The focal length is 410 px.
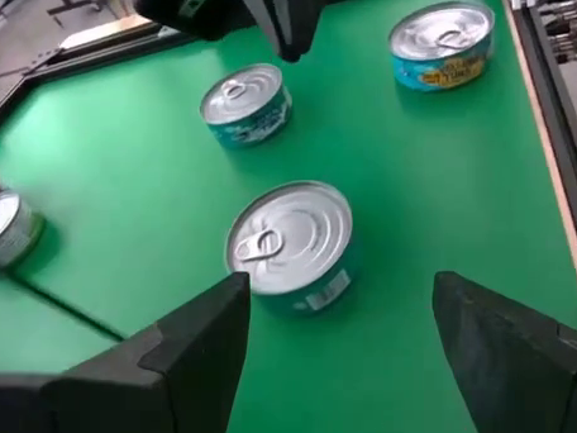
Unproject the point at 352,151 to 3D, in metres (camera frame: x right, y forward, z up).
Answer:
(0.052, 0.328, 0.052)

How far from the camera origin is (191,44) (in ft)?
1.88

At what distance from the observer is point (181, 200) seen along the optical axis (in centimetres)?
36.8

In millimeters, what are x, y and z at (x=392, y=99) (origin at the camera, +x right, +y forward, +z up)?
(90, 348, 100)

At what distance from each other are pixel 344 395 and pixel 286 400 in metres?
0.03

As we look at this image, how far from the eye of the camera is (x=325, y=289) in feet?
0.78

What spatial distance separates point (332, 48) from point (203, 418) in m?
0.42

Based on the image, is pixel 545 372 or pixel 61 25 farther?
pixel 61 25

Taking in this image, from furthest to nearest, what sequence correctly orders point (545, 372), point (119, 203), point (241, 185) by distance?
point (119, 203), point (241, 185), point (545, 372)

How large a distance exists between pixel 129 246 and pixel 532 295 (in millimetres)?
302

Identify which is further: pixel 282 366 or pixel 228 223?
pixel 228 223

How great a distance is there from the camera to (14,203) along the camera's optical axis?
0.41m

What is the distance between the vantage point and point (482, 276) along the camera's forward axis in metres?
0.23

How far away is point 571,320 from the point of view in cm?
19.7

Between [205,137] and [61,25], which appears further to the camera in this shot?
[61,25]

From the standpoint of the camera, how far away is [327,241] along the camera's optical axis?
24.2 centimetres

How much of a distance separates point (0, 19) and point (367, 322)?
21.528 ft

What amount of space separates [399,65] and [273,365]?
0.25 metres

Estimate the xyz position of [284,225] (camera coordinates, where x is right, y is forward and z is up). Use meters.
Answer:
(-0.003, 0.264, -0.006)

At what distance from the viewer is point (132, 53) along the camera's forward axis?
620mm

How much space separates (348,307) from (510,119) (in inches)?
7.13

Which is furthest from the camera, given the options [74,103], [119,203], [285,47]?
[74,103]

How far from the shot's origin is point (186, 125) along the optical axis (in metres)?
0.44
